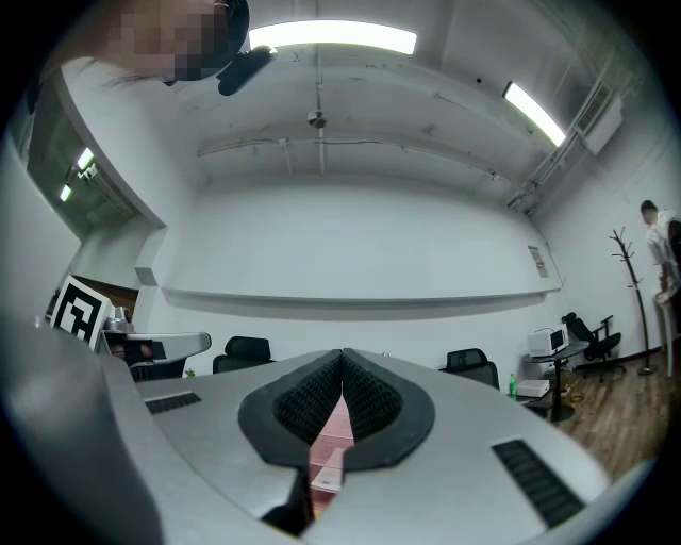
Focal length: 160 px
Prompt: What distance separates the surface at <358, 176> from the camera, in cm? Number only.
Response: 194.4

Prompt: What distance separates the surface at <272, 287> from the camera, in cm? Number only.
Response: 126.8

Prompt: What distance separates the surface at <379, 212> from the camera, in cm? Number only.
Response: 167.5

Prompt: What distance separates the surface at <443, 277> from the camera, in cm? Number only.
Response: 138.9

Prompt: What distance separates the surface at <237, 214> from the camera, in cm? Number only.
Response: 159.2

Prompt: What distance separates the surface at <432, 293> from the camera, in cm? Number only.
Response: 131.5

